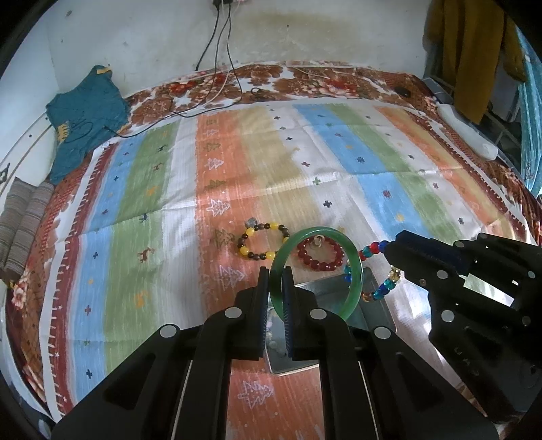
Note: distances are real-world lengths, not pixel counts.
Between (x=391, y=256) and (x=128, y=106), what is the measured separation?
101.7 centimetres

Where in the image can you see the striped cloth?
(237,169)

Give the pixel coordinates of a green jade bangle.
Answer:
(355, 267)

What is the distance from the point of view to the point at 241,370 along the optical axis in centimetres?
20.4

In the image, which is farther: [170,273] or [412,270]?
[170,273]

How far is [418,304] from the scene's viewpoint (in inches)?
9.64

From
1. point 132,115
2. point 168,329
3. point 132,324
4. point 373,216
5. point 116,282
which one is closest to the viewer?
point 168,329

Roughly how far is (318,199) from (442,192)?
0.354 meters

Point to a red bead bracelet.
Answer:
[319, 255]

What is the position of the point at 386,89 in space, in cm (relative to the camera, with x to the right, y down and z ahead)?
(54.9, -66.2, 76.2)

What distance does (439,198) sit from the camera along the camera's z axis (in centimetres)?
38.9

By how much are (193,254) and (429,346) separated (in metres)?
0.385

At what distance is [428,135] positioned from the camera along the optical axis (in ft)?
1.928

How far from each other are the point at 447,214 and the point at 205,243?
20.38 inches

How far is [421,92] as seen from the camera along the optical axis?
0.744 meters

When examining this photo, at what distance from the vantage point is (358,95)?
0.724 m

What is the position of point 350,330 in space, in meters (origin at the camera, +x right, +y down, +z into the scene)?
(0.029, 0.042, 0.070)

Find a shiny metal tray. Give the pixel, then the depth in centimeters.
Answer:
(325, 285), 23.6 centimeters

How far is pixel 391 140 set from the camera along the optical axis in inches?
20.64

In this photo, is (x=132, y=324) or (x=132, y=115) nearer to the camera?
(x=132, y=324)

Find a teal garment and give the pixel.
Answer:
(84, 117)

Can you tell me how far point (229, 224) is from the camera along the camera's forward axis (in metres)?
0.341
